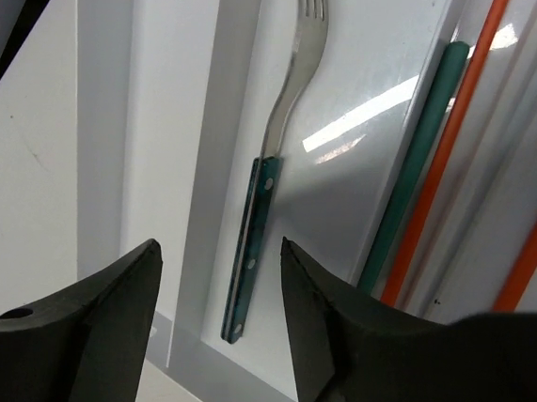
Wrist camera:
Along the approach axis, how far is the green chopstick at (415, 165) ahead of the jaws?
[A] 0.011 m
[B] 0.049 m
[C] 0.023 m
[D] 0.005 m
C

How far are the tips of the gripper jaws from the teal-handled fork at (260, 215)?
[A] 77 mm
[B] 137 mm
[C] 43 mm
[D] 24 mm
C

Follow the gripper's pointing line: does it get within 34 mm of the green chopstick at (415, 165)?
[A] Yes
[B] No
B

